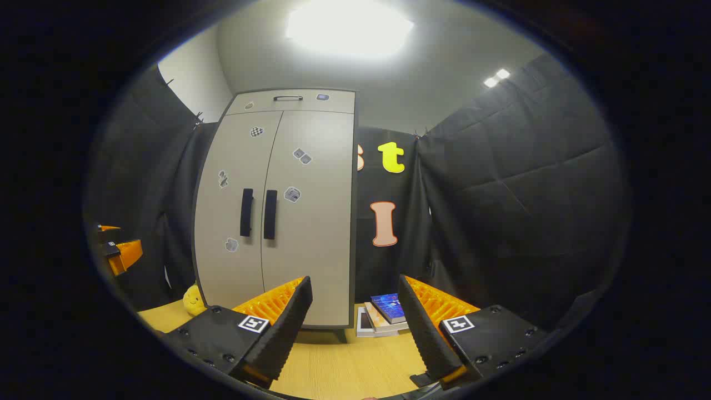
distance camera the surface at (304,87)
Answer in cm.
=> Depth: 54.2 centimeters.
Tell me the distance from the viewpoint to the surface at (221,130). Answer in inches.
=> Maybe 17.8 inches.
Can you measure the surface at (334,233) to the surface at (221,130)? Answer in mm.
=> About 580 millimeters apart.
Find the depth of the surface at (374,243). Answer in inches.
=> It's roughly 45.6 inches from the lens.
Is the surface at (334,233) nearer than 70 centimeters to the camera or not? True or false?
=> True.
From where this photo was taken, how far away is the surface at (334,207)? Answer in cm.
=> Looks like 48.1 centimeters.
